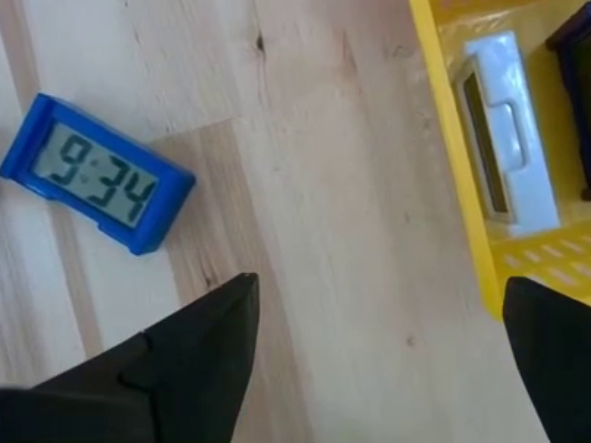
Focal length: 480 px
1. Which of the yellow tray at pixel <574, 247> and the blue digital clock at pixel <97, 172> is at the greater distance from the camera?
The blue digital clock
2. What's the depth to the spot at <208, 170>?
About 7.5 in
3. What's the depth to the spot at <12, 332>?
About 8.1 in
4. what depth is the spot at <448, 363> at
About 7.1 in
